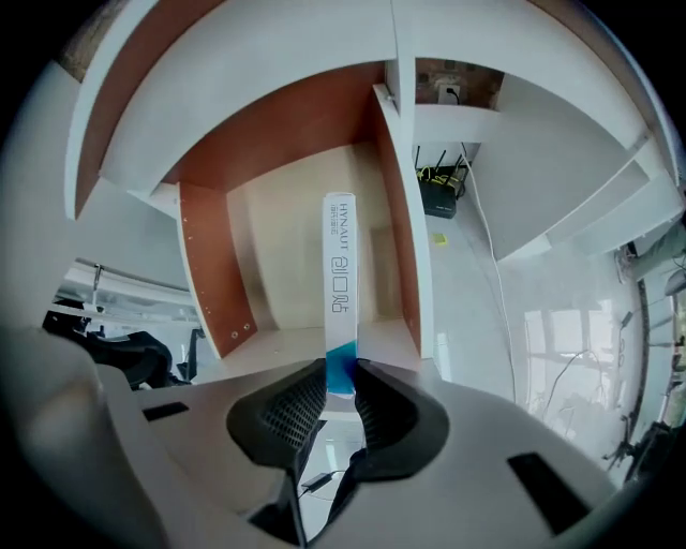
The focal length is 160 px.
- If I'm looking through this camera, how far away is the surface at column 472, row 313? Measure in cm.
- It's about 53.1 cm away.
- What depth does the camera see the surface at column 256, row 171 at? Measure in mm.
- Close to 222 mm.
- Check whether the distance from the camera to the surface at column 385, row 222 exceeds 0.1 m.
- yep
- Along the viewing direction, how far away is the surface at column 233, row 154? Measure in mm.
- The camera is 166 mm from the surface at column 233, row 154.
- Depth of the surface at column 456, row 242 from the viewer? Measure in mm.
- It's roughly 593 mm from the lens.
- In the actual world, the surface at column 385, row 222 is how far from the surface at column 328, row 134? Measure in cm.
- Roughly 15.0 cm.
